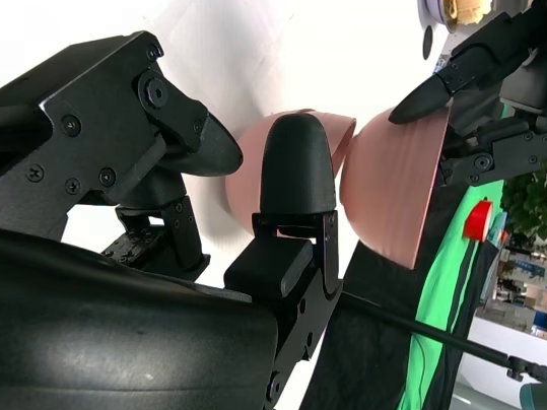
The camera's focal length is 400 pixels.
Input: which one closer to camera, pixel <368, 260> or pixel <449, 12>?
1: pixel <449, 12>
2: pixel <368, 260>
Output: 1
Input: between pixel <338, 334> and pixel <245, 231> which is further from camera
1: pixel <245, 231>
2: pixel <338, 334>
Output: 2
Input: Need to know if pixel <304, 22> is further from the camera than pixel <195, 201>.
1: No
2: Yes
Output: 2
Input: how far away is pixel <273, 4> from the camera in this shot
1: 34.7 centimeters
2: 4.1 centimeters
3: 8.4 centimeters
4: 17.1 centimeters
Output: 1
